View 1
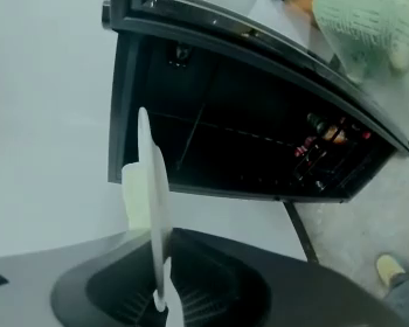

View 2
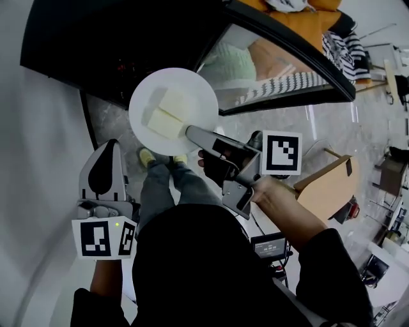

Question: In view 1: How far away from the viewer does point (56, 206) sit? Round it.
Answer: 23 inches

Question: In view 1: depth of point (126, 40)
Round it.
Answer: 7 inches

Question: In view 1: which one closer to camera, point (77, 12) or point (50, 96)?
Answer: Point (77, 12)

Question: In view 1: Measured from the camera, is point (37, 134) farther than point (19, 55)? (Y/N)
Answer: Y

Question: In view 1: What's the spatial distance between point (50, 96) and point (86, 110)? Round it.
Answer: 8 inches

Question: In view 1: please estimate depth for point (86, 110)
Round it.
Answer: 29 inches

